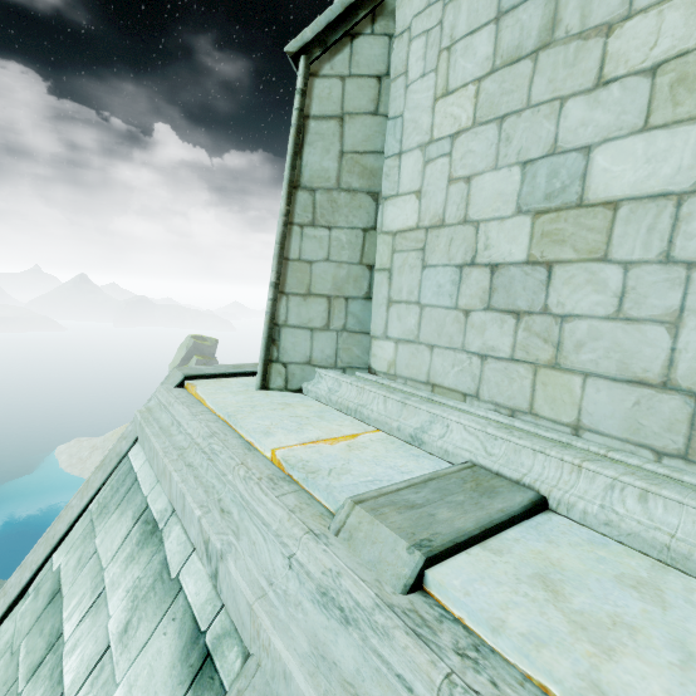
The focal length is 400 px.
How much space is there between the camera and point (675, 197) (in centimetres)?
217

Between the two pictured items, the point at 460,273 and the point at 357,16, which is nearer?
the point at 460,273

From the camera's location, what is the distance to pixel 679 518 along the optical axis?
1799 mm

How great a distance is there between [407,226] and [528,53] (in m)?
1.50

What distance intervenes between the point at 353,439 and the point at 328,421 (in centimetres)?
47

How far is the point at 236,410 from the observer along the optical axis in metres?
3.76

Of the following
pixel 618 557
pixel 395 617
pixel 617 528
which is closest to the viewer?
pixel 395 617

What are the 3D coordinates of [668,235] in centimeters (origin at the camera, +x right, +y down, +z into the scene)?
(176, -61, 220)

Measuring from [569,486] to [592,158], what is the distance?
1.99 meters

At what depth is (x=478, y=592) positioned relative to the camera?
1525 millimetres

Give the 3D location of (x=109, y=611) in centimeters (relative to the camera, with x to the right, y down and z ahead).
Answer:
(-177, 197, 294)

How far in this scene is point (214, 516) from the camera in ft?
8.45

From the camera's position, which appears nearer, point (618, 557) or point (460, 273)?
point (618, 557)

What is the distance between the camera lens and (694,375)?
2.10 metres

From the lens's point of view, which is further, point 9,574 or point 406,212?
point 9,574

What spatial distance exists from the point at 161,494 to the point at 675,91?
4.48m

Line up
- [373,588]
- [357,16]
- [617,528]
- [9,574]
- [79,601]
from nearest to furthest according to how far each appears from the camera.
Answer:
[373,588]
[617,528]
[79,601]
[357,16]
[9,574]

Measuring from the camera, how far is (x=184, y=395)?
450cm

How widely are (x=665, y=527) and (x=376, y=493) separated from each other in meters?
1.38

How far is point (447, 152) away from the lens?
3.45m

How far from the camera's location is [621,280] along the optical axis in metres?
2.38

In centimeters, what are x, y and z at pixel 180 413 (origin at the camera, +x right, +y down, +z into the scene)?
(-164, 66, 395)

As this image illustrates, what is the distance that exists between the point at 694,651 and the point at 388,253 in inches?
138
